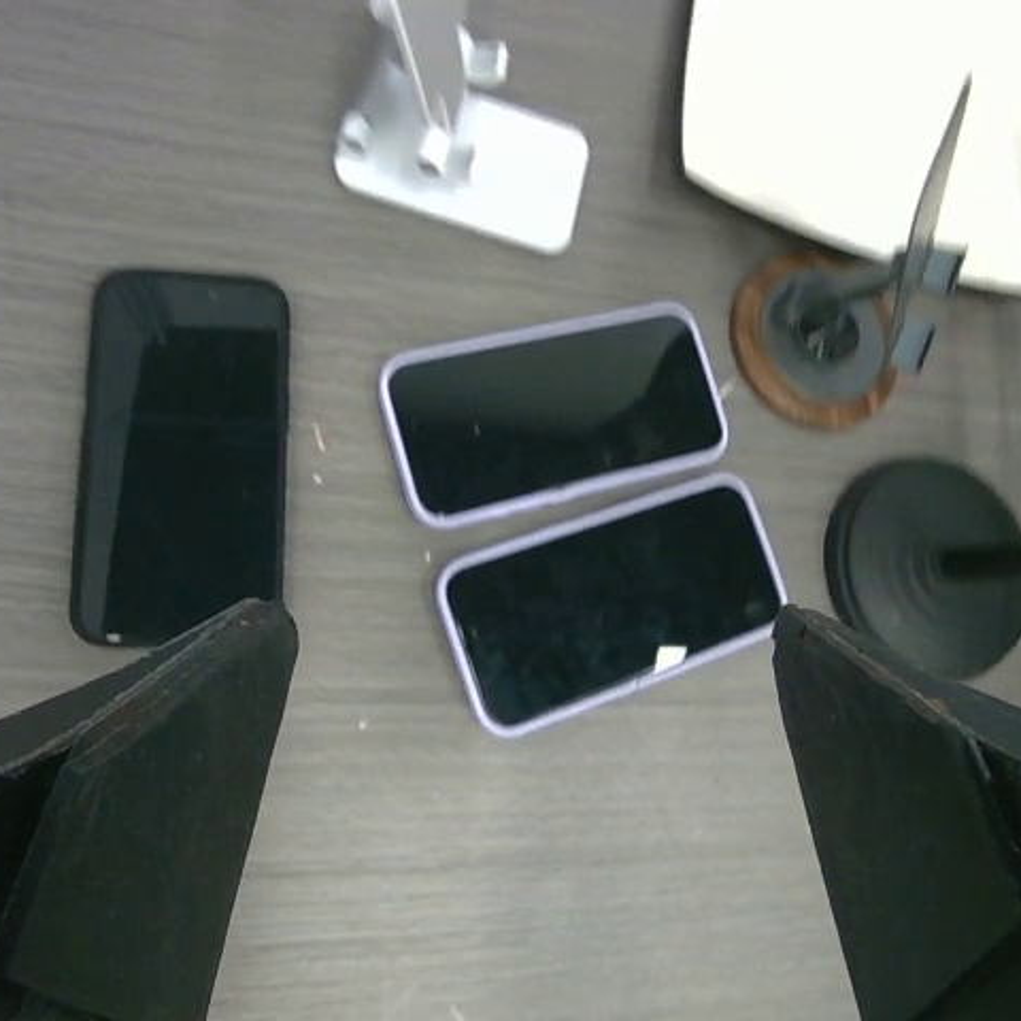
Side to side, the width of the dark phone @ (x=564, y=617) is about 7 cm.
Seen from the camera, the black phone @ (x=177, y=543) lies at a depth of 32 cm.
